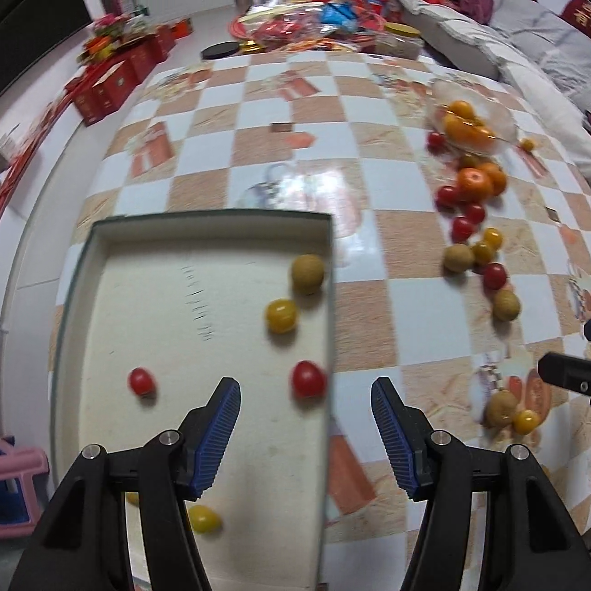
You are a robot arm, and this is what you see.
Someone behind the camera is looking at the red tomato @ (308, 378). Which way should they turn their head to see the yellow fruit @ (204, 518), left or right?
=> left
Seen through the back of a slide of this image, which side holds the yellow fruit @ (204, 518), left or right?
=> right
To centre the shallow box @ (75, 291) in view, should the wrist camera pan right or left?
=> left
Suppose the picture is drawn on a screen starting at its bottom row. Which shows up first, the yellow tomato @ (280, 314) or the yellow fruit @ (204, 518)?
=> the yellow fruit
